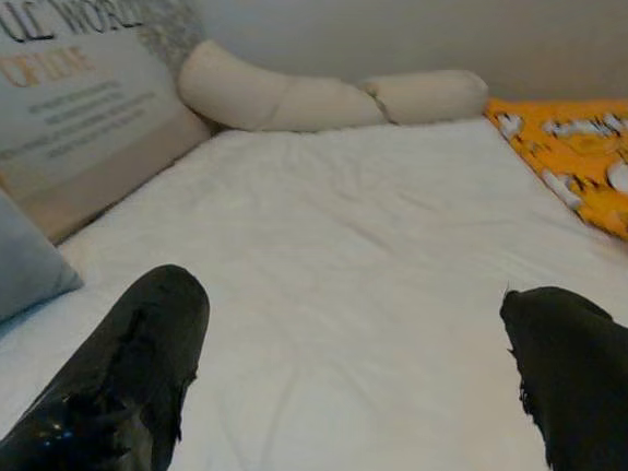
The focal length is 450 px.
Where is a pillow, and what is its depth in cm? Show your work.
Location: (430, 97)
Edges: (377, 102), (487, 91)
Span in pixels = √((487 − 377)² + (102 − 91)²) = 111 px
Physical span ≈ 25.5 cm
Distance from the camera = focal length × physical span ÷ span in pixels = 450 × 25.5 ÷ 111 = 103.4 cm
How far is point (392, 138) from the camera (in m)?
0.948
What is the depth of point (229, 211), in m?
0.702
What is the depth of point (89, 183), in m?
0.703
